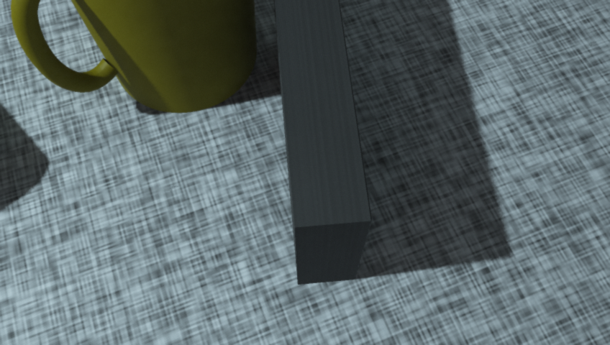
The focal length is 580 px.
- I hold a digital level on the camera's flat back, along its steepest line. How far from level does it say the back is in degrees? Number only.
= 25
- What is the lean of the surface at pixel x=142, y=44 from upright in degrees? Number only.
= 2
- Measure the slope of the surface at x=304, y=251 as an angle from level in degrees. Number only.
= 90
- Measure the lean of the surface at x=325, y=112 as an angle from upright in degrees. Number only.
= 90
